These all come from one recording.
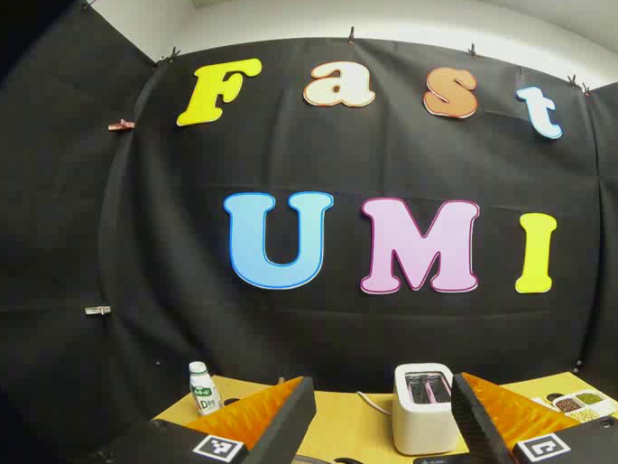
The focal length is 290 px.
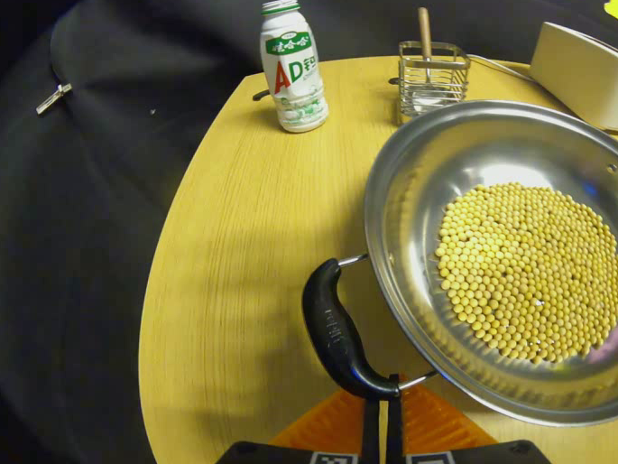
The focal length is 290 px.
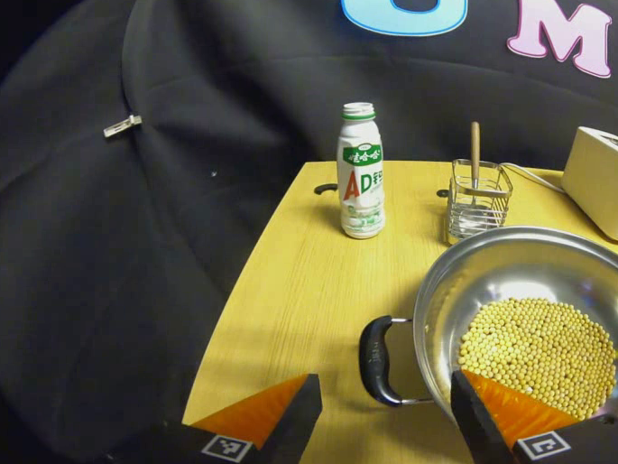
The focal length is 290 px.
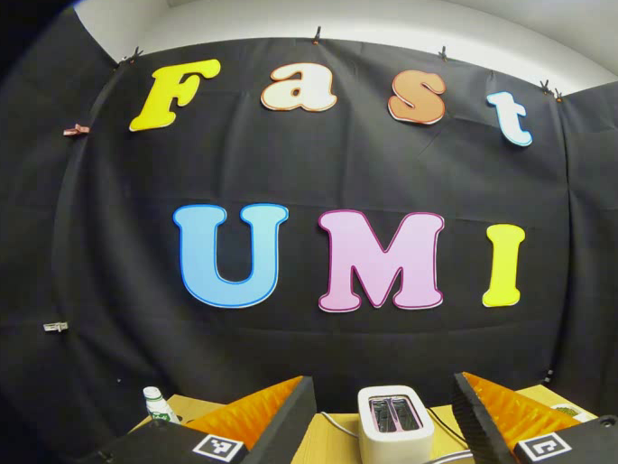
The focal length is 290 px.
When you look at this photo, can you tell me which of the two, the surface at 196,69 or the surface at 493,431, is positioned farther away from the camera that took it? the surface at 196,69
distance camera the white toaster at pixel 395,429 13.9 inches
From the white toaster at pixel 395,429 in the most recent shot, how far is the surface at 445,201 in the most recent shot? 24.9 inches
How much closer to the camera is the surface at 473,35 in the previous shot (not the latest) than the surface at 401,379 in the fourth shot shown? 10.7 inches
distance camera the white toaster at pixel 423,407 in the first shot 14.3 inches
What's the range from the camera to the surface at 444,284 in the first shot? 29.3 inches
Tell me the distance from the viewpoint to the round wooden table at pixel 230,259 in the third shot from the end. 9.8 inches
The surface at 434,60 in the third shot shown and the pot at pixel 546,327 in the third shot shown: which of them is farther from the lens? the surface at 434,60 in the third shot shown
